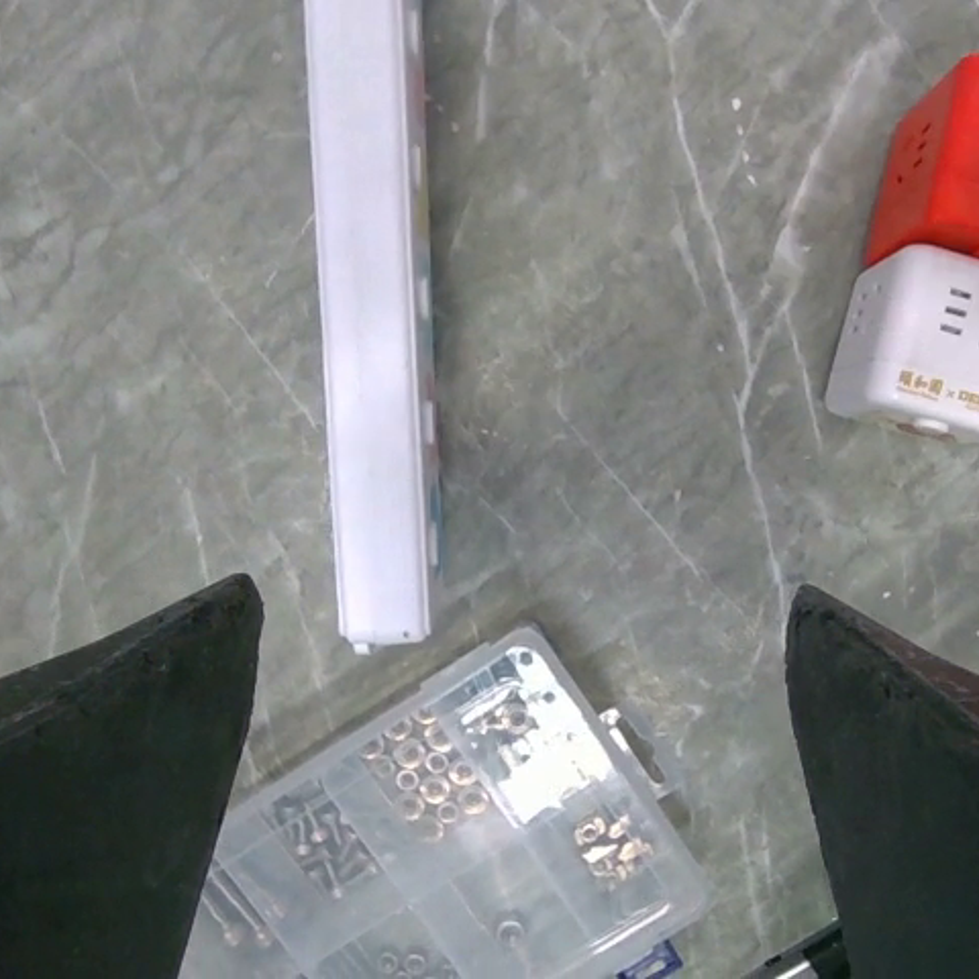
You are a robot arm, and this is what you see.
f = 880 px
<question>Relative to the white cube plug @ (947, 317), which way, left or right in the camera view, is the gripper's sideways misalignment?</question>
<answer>left</answer>
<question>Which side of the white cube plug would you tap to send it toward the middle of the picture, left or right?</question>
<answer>right</answer>
